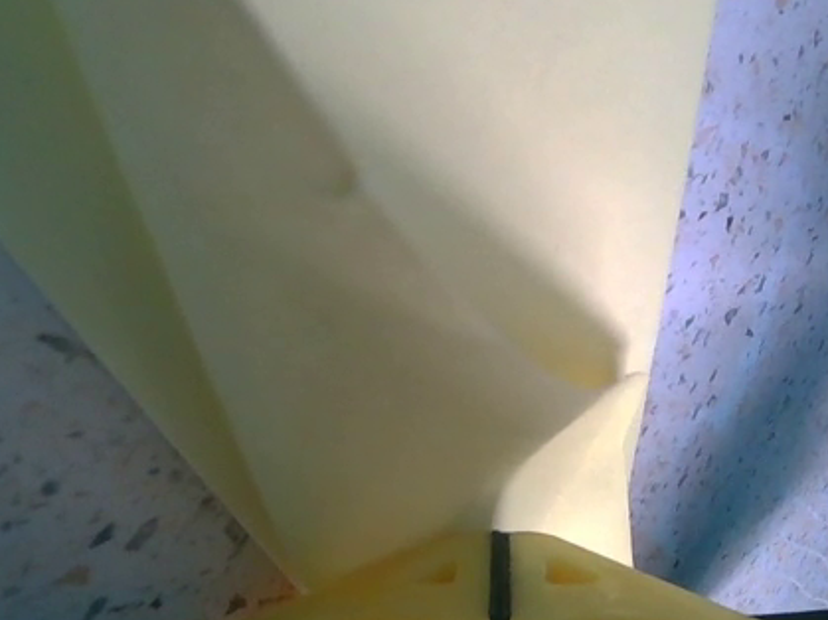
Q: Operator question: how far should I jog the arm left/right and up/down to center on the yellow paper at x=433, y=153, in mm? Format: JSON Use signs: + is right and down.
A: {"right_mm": -6, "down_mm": -52}
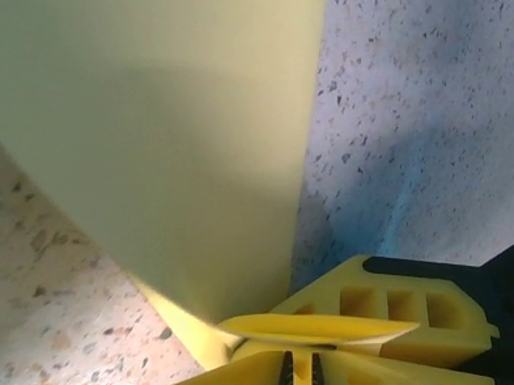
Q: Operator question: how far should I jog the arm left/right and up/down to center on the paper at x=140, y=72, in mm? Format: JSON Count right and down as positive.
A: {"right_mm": -28, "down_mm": -51}
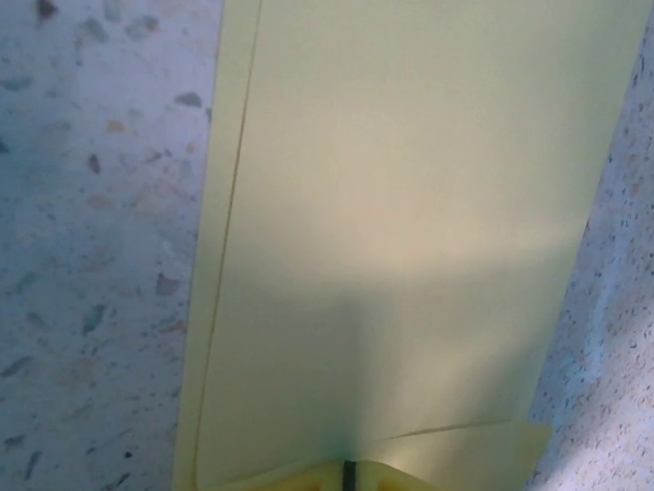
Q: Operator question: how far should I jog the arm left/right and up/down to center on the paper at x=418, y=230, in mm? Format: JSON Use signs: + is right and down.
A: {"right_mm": 12, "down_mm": -45}
